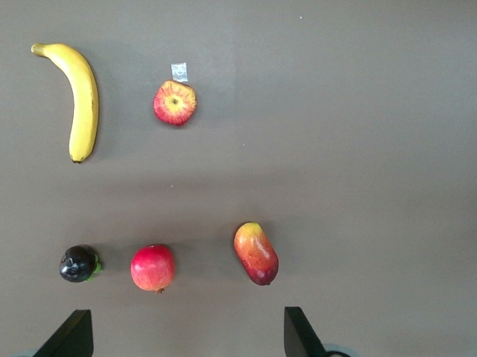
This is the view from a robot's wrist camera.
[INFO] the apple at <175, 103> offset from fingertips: Left: 4 cm, up: 17 cm, forward: 36 cm.
